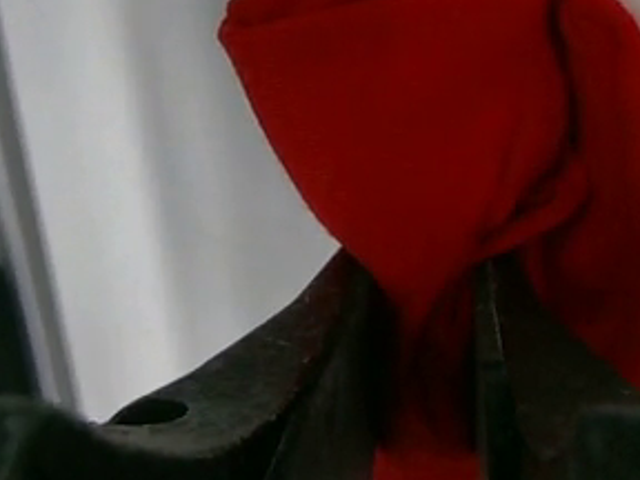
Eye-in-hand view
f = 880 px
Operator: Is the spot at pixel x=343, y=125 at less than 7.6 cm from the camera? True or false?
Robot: False.
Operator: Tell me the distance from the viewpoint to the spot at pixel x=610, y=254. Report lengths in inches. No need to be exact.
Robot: Looks like 5 in.
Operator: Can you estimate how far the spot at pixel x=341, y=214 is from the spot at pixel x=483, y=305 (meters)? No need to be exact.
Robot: About 0.03 m apart.
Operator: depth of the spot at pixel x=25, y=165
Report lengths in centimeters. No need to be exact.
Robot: 29 cm from the camera.
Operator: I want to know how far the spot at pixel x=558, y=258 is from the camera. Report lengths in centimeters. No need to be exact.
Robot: The depth is 13 cm.
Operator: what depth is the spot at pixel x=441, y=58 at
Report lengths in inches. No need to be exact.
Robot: Estimated at 5 in.
